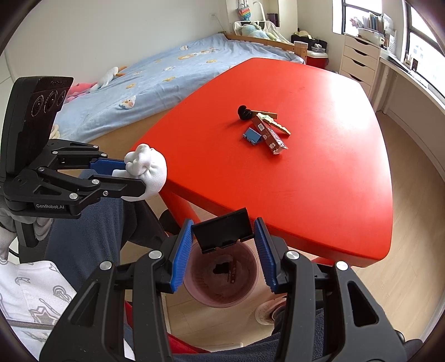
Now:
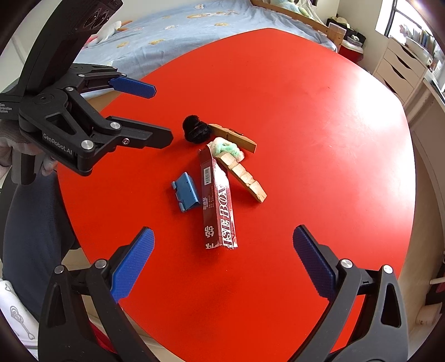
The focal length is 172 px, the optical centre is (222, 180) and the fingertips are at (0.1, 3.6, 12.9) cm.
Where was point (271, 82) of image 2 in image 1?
[269, 90]
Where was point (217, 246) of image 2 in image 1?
[279, 149]
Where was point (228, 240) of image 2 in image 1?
[283, 145]
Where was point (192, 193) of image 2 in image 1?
[257, 134]
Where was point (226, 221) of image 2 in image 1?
[279, 139]
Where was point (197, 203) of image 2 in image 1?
[261, 138]
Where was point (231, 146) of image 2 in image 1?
[266, 115]
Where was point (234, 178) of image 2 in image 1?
[273, 126]
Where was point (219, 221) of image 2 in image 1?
[276, 139]
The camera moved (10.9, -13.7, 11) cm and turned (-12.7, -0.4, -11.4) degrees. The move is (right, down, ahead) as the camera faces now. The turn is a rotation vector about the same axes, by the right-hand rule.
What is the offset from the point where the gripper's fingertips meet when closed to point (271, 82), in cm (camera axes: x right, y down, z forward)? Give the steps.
Match in image 1: (269, 90)
Lens distortion: too large to triangulate
Depth ~ 23.8 cm
Right of the camera ~ 8.0 cm
Down from the camera ~ -16.0 cm
Offset = (right, down, depth) - fingertips = (8.0, -16.0, 23.8) - (0.1, 3.6, 12.9) = (7.9, -19.6, 10.9) cm
Between the fingers? no
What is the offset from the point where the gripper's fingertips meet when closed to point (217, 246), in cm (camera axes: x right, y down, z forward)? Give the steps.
Match in image 1: (279, 149)
Lens distortion: small
Without the rotation = (279, 149) rotated by (12.7, 0.4, 11.4) degrees = (293, 121)
Disparity in y = 121 - 246 = -125 px
Pixels from centre = 121 - 180 = -59 px
Depth = (focal length * move down - pixels from centre * move ahead) / disparity = (172 * (-13.7) - (-59) * 11) / (-125) = (-2356.4 - (-649)) / (-125) = -1707.4 / (-125) = 13.7 cm
Right of the camera ~ -0.4 cm
Down from the camera ~ 5.5 cm
Offset = (right, down, depth) - fingertips = (-0.4, 5.5, 13.7) - (0.1, 3.6, 12.9) = (-0.5, 1.9, 0.8) cm
Between the fingers? no
